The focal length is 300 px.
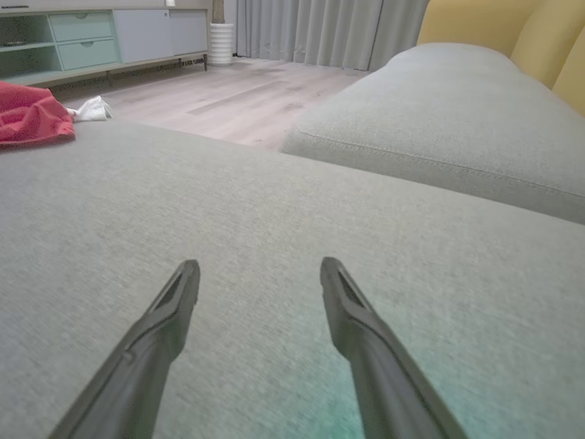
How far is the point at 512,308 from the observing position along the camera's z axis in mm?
153

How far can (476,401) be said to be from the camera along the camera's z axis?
0.111 meters

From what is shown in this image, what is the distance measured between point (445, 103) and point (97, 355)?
25.74 inches

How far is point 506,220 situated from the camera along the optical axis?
239 millimetres

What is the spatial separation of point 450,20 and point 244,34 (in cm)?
244.6

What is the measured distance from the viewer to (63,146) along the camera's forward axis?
11.17 inches

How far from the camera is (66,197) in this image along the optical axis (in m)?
0.200

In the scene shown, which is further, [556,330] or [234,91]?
[234,91]

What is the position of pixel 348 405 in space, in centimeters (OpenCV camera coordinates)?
(2.0, 6.6, 10.4)

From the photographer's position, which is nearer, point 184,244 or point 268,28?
point 184,244

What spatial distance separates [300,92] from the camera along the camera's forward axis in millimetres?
2367

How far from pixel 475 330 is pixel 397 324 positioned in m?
0.035

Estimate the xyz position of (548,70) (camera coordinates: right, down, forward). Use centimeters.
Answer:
(97.9, -57.0, 126.8)

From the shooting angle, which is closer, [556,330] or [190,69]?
[556,330]

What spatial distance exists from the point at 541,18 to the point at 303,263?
7.366 ft

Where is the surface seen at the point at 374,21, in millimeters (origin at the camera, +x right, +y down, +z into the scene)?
(817, -1996, 3271)

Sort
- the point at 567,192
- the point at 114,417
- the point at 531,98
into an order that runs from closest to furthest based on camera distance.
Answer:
the point at 114,417 → the point at 567,192 → the point at 531,98

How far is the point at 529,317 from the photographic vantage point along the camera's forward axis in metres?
0.150

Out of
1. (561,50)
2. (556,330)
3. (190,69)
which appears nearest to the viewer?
(556,330)

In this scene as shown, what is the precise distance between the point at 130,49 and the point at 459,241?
2.609 meters

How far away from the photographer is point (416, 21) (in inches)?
123.80

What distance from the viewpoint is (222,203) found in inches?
8.18

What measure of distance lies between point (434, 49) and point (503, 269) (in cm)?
199.9
